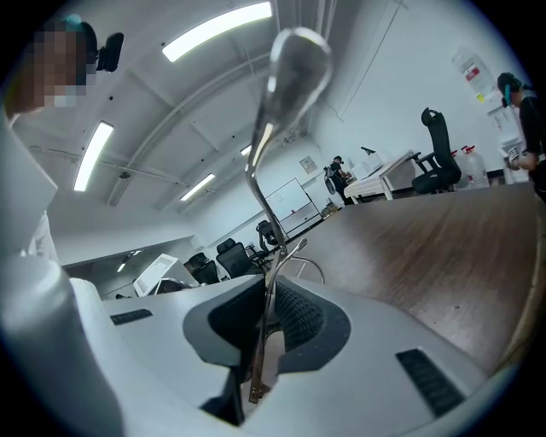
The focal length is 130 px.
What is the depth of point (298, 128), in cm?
373.1
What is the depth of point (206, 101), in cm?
169.6
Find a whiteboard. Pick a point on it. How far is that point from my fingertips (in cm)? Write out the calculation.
Where the fingertips would meet: at (261, 275), depth ≈ 10.7 cm
Whiteboard: at (291, 198), depth ≈ 389.2 cm
Ahead = object depth - fingertip depth = 389.2 - 10.7 = 378.5 cm
Right of the fingertips ≈ 67.3 cm
Down from the fingertips ≈ -54.5 cm
Total distance = sqrt(ahead^2 + right^2 + down^2) = sqrt(378.5^2 + 67.3^2 + (-54.5)^2) = 388.3 cm
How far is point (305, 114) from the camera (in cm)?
331.1
